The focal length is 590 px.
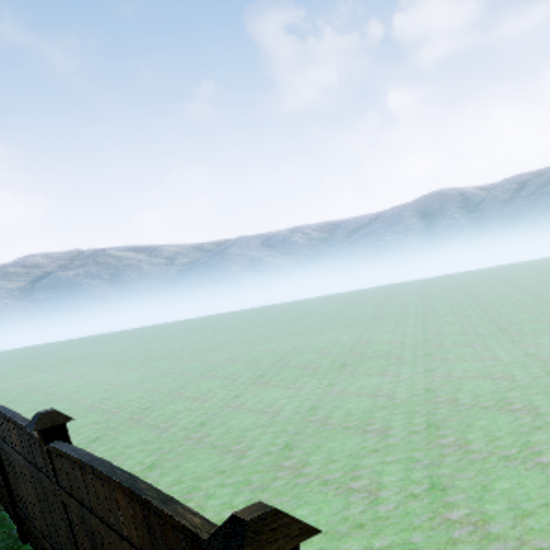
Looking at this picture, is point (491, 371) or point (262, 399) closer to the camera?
point (491, 371)

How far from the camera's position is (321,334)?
26469 mm

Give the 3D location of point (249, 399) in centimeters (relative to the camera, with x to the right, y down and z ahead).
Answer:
(-64, 322, 1511)

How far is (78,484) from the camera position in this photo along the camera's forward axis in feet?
14.7

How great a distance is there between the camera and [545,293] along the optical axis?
25.8m

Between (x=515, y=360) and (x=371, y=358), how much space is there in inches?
210

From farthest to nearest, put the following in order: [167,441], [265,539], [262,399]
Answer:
[262,399] → [167,441] → [265,539]

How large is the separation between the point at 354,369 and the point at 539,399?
24.1 ft

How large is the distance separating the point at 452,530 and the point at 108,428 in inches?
422

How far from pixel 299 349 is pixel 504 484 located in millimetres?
15883

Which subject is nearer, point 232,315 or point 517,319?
point 517,319

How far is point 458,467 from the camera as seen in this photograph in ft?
24.6

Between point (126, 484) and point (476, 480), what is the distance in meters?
5.13

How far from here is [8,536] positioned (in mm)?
8828

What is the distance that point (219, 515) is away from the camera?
25.5 feet

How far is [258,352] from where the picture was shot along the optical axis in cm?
2364

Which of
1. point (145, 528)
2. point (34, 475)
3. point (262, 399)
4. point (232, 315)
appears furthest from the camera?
point (232, 315)

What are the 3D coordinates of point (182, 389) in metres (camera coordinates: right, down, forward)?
(-2.73, 3.55, 18.24)

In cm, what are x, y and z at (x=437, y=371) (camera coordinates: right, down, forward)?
(404, 240, 1412)

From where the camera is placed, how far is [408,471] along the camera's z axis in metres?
7.79

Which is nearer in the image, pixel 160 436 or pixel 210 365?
pixel 160 436

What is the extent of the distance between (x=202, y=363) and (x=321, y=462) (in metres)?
15.0

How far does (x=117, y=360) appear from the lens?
105ft
